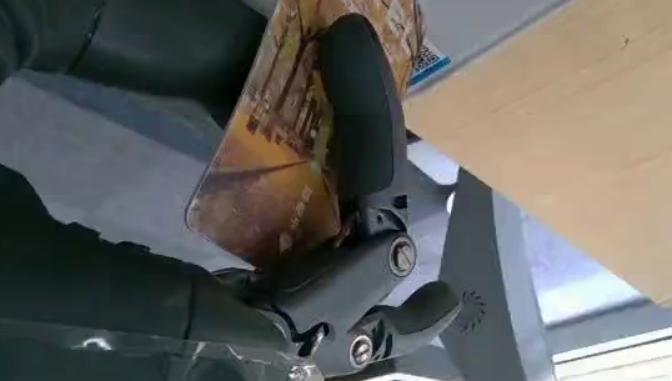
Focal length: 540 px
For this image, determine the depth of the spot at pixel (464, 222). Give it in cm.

~134.1 centimeters

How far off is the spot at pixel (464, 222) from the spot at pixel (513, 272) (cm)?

~17.0 centimeters

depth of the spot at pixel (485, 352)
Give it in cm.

~116.6 centimeters

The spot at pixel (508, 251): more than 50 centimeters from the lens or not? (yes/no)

yes

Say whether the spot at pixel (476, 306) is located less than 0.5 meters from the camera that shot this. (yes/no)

no

